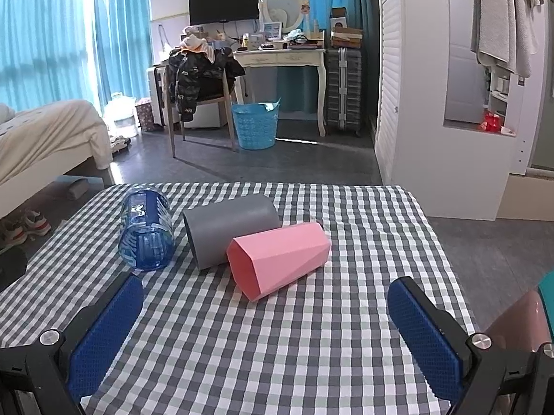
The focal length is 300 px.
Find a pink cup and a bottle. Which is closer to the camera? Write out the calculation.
Pink cup: pixel (270, 259), depth ≈ 26.9 cm
Bottle: pixel (145, 246), depth ≈ 31.9 cm
Depths: 26.9 < 31.9
Closer to the camera: pink cup
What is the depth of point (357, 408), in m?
0.177
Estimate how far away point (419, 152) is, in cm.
112.6
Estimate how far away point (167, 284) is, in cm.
31.4
